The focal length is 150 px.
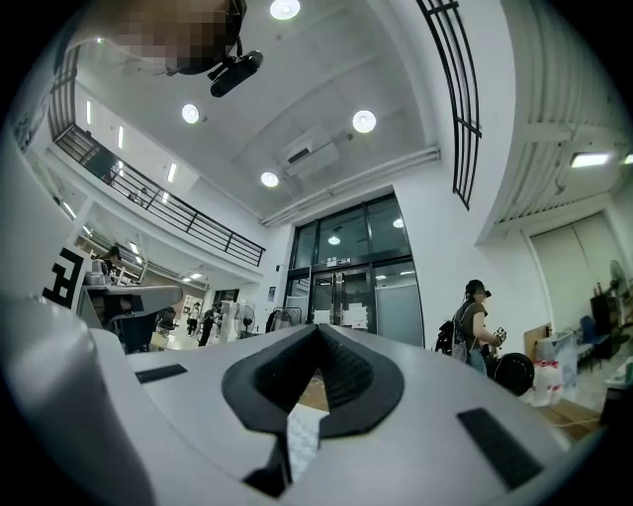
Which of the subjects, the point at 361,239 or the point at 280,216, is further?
the point at 280,216

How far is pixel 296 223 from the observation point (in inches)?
215.10

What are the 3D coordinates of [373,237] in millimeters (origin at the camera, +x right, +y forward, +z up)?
(1396, 3736, 354)

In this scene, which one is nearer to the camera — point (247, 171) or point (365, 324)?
point (365, 324)

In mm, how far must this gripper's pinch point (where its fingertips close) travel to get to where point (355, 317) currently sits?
3380

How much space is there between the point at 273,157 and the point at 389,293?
5442 millimetres

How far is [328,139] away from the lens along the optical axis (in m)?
3.459

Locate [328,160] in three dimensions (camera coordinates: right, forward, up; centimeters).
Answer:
(26.4, 390.2, 262.3)

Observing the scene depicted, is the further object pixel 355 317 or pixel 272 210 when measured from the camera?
pixel 272 210

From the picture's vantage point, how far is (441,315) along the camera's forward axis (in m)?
1.988

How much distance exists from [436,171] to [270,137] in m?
4.973

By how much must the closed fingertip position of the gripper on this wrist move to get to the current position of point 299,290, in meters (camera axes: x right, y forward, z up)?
(-0.616, 4.300, -1.128)

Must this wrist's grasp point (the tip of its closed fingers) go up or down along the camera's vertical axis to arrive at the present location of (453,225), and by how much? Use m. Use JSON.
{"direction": "up", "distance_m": 0.568}

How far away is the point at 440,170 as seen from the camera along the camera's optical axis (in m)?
2.927

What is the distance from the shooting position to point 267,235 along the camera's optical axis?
6012 mm

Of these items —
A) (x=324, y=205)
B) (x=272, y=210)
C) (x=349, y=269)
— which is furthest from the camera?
(x=272, y=210)

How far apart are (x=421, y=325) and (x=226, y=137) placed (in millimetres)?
7482

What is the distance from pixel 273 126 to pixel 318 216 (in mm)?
3304

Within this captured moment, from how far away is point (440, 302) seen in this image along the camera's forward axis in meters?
2.086

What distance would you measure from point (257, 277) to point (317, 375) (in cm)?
359.5

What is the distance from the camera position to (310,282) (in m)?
4.094

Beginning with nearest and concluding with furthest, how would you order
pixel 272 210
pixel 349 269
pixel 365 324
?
pixel 365 324 → pixel 349 269 → pixel 272 210

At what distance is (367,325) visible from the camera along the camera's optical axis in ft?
9.394

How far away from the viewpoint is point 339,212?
15.706ft

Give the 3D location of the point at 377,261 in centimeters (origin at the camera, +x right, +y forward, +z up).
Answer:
(132.4, 328.5, -23.4)

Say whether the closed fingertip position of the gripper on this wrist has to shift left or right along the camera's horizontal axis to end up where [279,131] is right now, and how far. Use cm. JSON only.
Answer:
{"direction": "left", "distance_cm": 124.7}

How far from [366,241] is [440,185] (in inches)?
92.99
